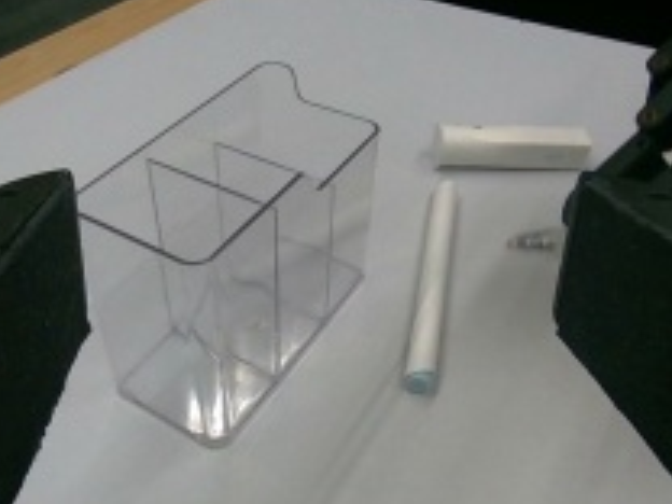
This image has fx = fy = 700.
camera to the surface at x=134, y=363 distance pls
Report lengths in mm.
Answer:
276
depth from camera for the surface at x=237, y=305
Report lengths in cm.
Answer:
24.5
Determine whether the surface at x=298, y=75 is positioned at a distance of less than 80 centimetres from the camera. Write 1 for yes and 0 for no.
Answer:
1
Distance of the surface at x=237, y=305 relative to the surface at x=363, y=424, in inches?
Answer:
3.4
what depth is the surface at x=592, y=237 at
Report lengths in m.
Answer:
0.107
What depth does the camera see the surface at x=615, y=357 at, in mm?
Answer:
104
